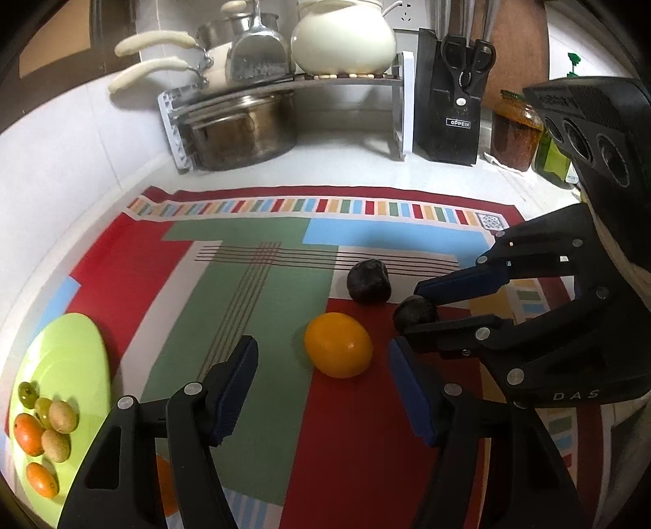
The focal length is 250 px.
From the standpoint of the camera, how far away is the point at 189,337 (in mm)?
152

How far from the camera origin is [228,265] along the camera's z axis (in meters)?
0.198

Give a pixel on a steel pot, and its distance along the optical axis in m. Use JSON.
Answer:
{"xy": [244, 134], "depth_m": 0.318}

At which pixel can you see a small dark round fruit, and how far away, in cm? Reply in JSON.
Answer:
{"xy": [415, 313], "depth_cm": 12.8}

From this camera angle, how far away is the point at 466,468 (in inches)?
1.58

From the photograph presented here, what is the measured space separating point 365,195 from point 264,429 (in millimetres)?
236

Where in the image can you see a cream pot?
(343,41)

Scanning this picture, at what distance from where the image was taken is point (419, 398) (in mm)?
73

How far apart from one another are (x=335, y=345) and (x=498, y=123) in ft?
1.495

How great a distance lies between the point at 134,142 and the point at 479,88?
524mm

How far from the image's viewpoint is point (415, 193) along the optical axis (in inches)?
10.14

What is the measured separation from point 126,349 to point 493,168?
0.527m

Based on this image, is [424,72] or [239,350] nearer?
[239,350]

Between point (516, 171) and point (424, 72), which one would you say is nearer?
point (424, 72)

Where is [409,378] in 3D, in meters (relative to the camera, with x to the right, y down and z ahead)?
(0.032, 0.038, 0.084)

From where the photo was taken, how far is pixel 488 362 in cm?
8.0

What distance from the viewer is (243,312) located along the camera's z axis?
0.538 ft

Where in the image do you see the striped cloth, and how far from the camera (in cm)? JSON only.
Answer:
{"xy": [252, 293], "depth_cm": 17.5}

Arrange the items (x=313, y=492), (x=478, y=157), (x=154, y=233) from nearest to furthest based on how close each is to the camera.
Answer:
(x=313, y=492)
(x=154, y=233)
(x=478, y=157)

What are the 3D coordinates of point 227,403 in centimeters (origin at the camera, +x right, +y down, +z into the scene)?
(-3.0, 4.0, 6.8)

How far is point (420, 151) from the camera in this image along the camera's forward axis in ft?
1.178

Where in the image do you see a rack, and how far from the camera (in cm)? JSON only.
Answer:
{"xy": [285, 85], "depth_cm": 26.2}

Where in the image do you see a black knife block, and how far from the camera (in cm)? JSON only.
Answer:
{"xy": [447, 106], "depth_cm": 26.4}
